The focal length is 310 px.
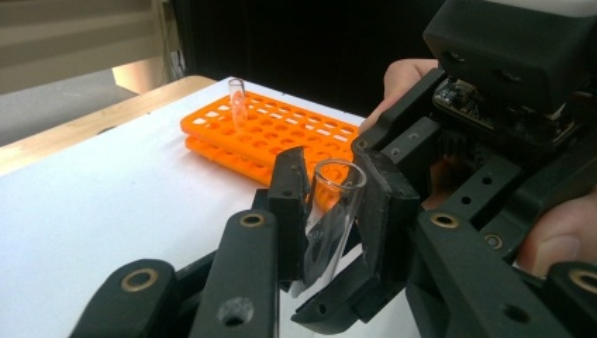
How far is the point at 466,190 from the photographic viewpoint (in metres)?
0.10

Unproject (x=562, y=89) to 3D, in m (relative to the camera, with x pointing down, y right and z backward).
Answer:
(-0.022, 0.072, -0.083)

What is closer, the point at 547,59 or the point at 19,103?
the point at 547,59

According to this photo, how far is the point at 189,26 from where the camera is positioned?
132.0 cm

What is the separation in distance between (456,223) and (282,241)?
0.04 metres

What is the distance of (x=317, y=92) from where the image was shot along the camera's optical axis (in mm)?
1206

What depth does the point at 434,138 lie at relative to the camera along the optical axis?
0.405 feet

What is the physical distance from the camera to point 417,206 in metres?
0.07

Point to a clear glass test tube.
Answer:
(331, 217)

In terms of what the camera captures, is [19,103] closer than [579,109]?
No

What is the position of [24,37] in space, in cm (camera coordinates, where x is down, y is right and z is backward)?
(-51.9, -107.8, -119.7)

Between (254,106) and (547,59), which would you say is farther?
(254,106)

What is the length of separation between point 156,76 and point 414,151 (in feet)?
6.44

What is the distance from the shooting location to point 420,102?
13.0 centimetres

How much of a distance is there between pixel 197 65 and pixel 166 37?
0.37 metres

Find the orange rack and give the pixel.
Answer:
(282, 134)

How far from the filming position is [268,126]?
37.2cm

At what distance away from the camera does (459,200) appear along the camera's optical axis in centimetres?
10.3

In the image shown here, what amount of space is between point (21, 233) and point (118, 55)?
60.81 inches
